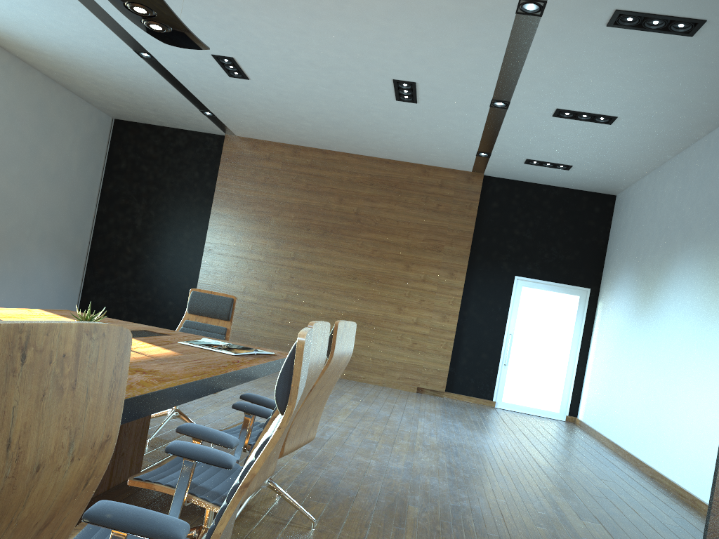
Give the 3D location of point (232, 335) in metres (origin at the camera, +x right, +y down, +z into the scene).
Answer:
(-2.14, 0.62, 10.52)

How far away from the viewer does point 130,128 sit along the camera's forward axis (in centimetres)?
1096

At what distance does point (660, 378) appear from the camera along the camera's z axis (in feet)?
22.3

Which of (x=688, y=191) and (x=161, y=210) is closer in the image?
(x=688, y=191)

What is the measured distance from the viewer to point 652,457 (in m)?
6.62

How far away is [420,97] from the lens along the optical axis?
23.6 ft

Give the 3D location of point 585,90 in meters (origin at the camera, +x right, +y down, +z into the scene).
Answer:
(2.23, -2.05, 6.13)

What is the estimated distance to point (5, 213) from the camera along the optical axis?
8.78m

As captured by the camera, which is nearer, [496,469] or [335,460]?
[335,460]

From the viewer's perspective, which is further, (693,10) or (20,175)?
(20,175)

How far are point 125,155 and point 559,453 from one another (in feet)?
28.3

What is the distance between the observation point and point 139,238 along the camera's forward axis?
35.6 ft

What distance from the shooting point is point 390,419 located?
717 cm

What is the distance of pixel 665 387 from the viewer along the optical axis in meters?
6.60

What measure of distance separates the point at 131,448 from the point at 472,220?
299 inches

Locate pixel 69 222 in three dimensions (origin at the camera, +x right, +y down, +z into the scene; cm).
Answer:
(-480, -125, 1028)

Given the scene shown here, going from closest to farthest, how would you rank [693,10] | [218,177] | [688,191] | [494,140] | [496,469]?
[693,10]
[496,469]
[688,191]
[494,140]
[218,177]

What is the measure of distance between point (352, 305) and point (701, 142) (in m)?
5.52

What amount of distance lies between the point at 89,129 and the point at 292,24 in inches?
234

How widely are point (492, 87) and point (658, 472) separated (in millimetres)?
4304

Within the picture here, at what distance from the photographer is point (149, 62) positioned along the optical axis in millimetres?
7663

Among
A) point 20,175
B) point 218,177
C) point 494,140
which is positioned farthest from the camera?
point 218,177

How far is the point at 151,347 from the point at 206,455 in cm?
152
